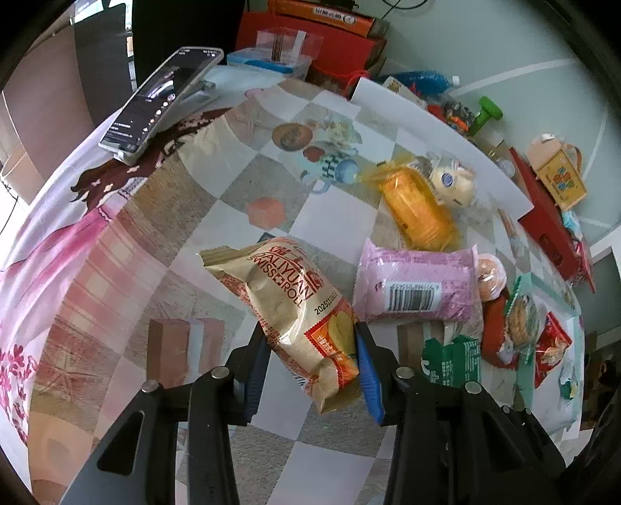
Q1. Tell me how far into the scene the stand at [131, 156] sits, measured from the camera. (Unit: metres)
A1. It's about 0.162 metres away.

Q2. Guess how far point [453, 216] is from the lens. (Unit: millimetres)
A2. Roughly 248 millimetres.

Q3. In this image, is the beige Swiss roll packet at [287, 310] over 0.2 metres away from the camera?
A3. no

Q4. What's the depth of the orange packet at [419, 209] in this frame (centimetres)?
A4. The depth is 17.8 centimetres.

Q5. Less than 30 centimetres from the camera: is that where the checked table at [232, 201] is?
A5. yes

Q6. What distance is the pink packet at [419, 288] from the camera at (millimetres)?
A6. It's roughly 145 millimetres from the lens.

